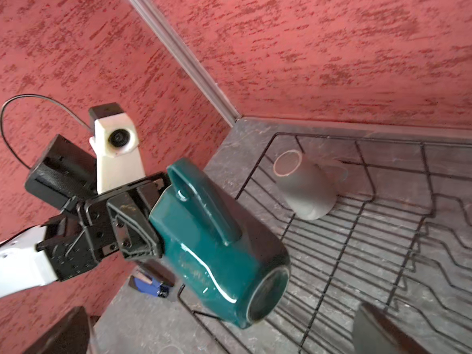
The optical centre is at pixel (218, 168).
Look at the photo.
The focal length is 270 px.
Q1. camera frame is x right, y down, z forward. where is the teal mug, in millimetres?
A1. (8, 59, 191)

